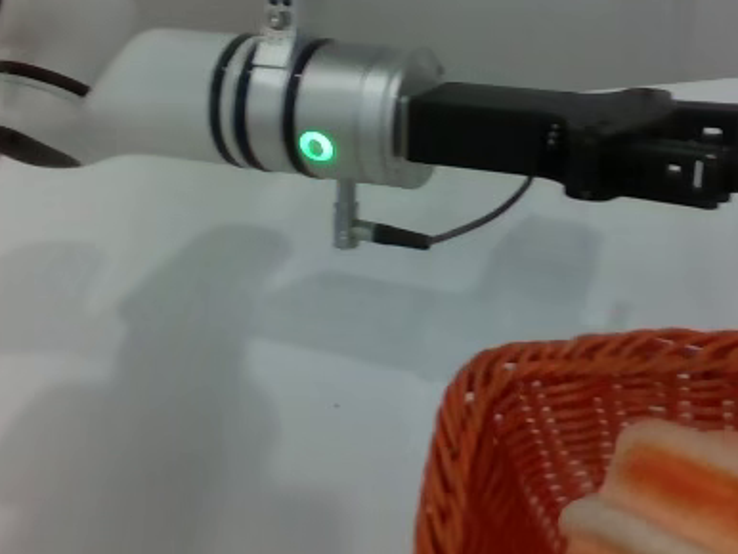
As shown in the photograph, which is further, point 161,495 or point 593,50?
point 593,50

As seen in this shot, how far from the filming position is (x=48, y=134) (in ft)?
1.583

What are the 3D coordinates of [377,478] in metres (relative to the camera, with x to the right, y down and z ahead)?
(0.004, 0.084, 0.490)

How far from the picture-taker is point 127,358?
0.569 metres

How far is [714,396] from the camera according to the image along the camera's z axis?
1.299 feet

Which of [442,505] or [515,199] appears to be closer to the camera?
[442,505]

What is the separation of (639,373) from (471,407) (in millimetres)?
59

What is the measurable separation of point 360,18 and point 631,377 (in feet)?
1.566

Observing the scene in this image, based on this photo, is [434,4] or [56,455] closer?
[56,455]

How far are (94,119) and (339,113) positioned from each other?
10.6cm

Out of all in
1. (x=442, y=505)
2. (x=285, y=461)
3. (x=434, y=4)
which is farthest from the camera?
(x=434, y=4)

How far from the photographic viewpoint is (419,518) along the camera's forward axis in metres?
0.363

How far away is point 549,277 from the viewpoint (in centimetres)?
58.1

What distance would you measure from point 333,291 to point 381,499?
0.142m

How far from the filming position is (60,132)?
1.586 ft

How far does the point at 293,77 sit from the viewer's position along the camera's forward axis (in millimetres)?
454

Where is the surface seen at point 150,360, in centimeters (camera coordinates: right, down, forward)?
(-10.5, 4.0, 56.6)

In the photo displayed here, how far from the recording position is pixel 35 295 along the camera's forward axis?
61.9 centimetres

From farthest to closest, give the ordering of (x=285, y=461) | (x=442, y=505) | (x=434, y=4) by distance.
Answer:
(x=434, y=4)
(x=285, y=461)
(x=442, y=505)

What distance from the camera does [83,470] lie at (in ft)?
1.683

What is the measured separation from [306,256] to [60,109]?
0.179m

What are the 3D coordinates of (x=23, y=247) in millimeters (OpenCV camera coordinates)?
(-191, -17, 654)

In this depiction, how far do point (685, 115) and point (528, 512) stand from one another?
155 millimetres
